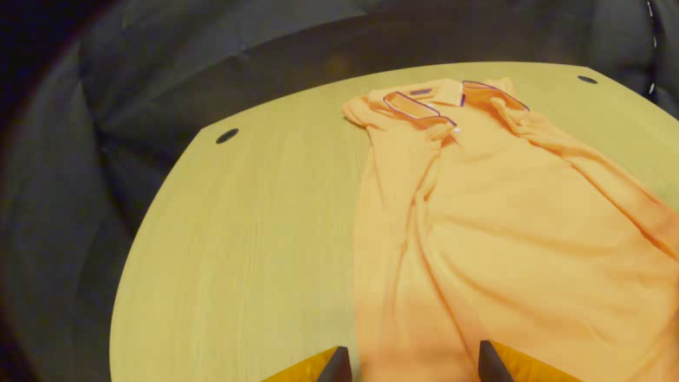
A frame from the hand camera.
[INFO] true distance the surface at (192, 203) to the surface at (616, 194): 578 mm
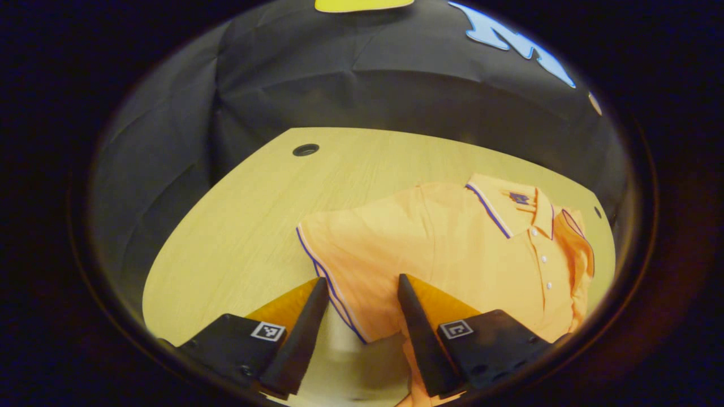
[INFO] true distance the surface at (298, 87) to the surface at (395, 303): 579 mm
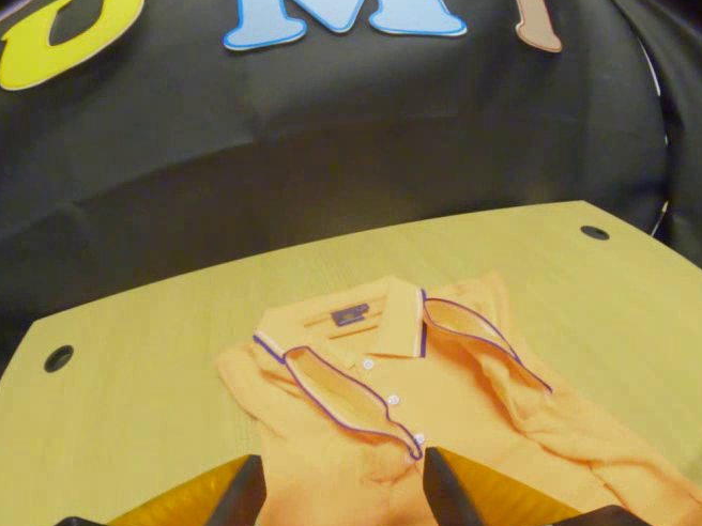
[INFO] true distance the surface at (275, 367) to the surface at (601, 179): 829 mm
